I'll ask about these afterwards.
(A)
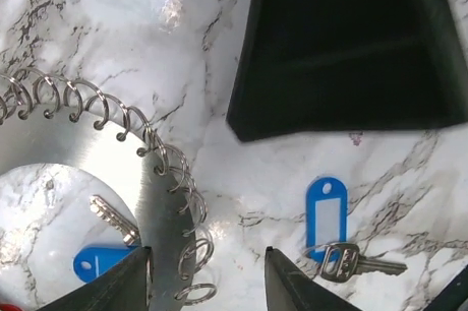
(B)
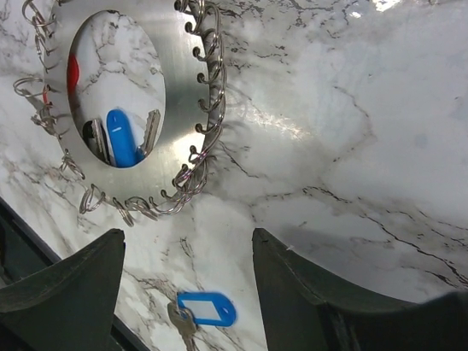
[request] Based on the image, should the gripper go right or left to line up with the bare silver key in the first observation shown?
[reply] right
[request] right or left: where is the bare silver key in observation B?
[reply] left
